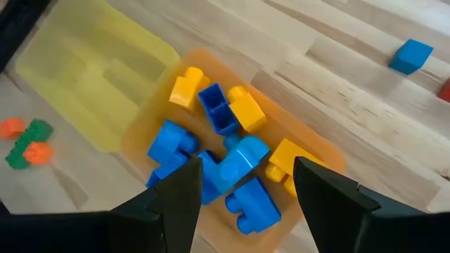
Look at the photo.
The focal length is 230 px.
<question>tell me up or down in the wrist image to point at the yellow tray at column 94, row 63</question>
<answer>up</answer>
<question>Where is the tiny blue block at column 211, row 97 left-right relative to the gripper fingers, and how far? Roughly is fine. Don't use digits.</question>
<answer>thirty-six millimetres to the left</answer>
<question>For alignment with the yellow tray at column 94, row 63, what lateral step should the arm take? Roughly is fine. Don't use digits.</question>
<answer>two hundred seventy-three millimetres to the left</answer>
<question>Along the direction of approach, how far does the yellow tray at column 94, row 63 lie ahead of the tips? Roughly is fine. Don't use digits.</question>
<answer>three hundred fifty-seven millimetres</answer>
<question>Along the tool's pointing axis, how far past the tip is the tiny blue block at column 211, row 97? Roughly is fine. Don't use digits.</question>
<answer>two hundred nineteen millimetres</answer>
